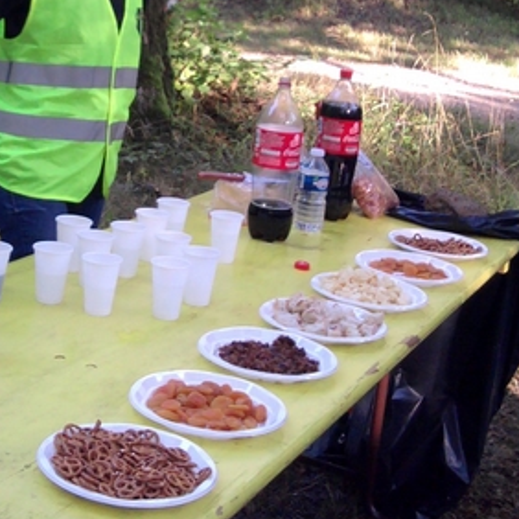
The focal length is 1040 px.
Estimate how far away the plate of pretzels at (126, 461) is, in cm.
166.4
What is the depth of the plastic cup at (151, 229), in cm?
282.8
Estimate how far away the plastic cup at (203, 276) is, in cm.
255.1
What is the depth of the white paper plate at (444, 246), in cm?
340.4
